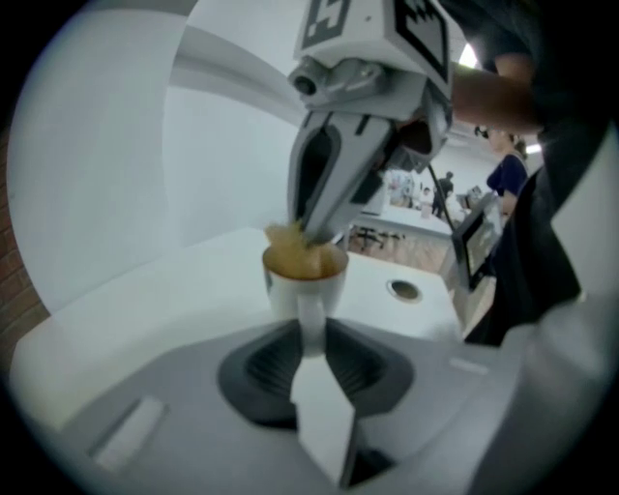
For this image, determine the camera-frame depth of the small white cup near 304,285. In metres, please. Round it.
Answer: 0.12 m.
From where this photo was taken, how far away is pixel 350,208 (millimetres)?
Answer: About 102 mm from the camera.
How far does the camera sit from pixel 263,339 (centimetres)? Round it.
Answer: Around 7 cm.
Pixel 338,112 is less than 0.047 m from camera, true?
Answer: nope
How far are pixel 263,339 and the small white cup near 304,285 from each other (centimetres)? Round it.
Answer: My estimate is 5 cm.
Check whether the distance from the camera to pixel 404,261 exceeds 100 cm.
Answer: yep
